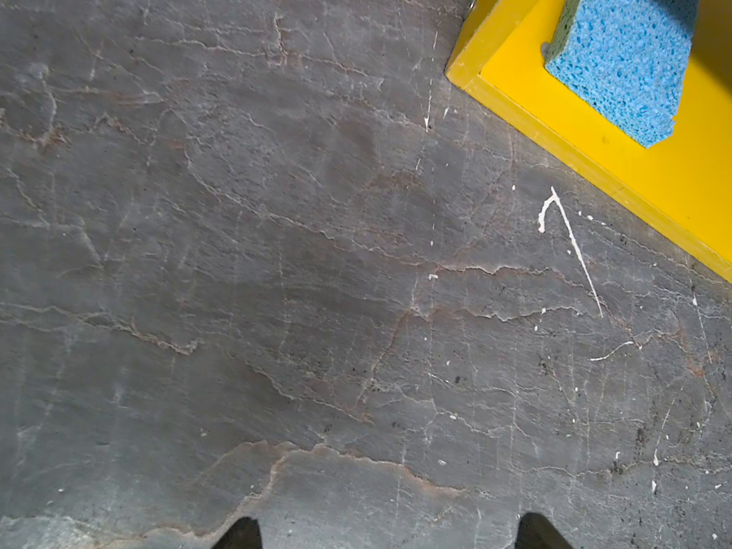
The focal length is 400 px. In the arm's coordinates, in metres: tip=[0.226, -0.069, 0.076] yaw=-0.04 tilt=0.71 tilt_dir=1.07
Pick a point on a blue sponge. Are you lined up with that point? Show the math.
Blue sponge: at (618, 51)
Spot straight below the gripper: (323, 482)
Error right in the image ~ 0.141 m
Error up in the image ~ 0.189 m
Image right, in the arm's axes = (cos(yaw), sin(yaw)) = (cos(-0.04), sin(-0.04)) = (0.999, -0.040)
Image up, in the arm's axes = (-sin(yaw), cos(yaw)) = (0.040, 0.999)
Move = error right * image right + error up * image up = 0.141 * (0.999, -0.040) + 0.189 * (0.040, 0.999) = (0.148, 0.183) m
Goal = tip + move = (0.226, -0.069) + (0.148, 0.183) = (0.374, 0.114) m
Length of the move = sqrt(0.148**2 + 0.183**2) = 0.235 m
Lined up (within 0.02 m)? 0.235 >= 0.02, so no
